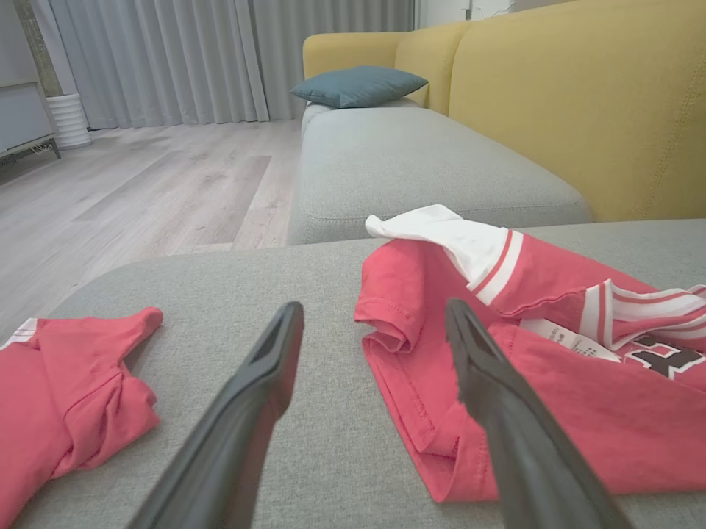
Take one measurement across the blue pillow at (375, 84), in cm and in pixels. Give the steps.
True size ≈ 66.1 cm
Opposite edges: (291, 91), (427, 81)
Size in pixels = √((427 - 291)² + (91 - 81)²) = 136 px
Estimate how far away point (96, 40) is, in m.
2.949
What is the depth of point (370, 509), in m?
0.179
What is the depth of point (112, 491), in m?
0.189
